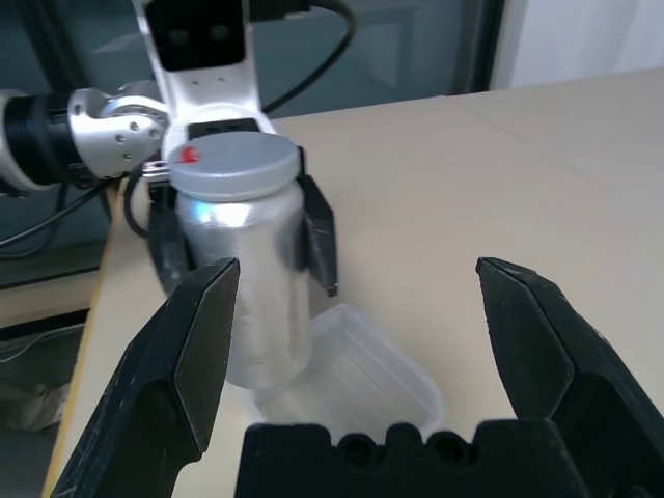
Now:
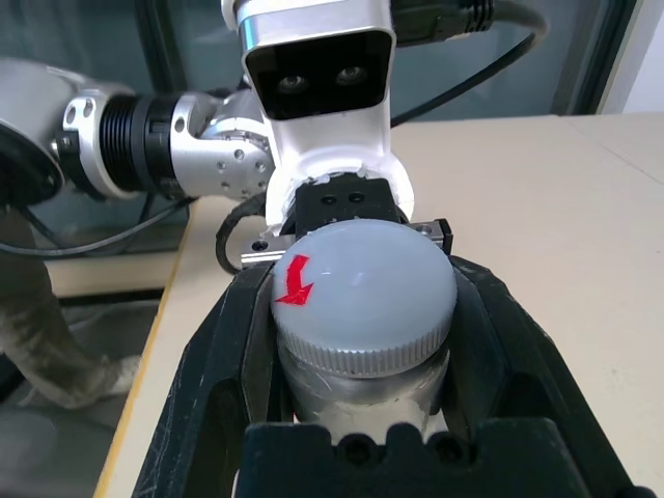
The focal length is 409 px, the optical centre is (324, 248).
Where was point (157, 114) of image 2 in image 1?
[56, 108]
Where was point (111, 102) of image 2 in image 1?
[10, 103]
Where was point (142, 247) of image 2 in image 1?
[68, 269]
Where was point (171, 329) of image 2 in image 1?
[101, 316]
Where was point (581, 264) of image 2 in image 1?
[465, 214]
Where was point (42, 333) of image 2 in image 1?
out of view
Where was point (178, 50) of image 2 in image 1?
[79, 62]
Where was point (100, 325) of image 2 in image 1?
[31, 355]
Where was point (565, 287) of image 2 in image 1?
[452, 234]
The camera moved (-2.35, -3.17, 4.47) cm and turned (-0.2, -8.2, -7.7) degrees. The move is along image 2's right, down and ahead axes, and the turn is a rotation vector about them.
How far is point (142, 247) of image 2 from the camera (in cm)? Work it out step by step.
Match in image 1: (68, 269)
Lens distortion: small
Corrected for the turn = (68, 269) rotated by (0.2, 8.2, 7.7) degrees = (143, 238)
Shift in y = 238 - 247 = -9 px, too small to triangulate
Depth ~ 131.0 cm
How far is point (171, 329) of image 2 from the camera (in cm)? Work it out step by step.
Match in image 1: (101, 316)
Lens distortion: small
Corrected for the turn = (101, 316) rotated by (0.2, 8.2, 7.7) degrees = (165, 285)
Shift in y = 285 - 329 = -44 px
Pixels from centre = 285 - 248 = 37 px
Depth = (focal length * move down - pixels from centre * move ahead) / shift = (409 * (-3.17) - 37 * 4.47) / (-44) = (-1296.53 - 165.39) / (-44) = -1461.92 / (-44) = 33.2 cm
